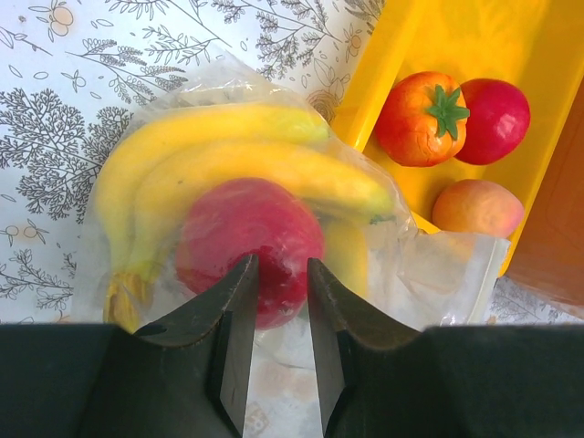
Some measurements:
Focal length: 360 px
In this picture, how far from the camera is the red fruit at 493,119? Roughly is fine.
~0.31 m
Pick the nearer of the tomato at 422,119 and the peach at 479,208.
the tomato
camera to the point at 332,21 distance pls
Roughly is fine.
~0.30 m
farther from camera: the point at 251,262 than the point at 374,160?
no
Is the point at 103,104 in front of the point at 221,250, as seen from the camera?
no
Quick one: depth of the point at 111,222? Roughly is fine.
~0.20 m
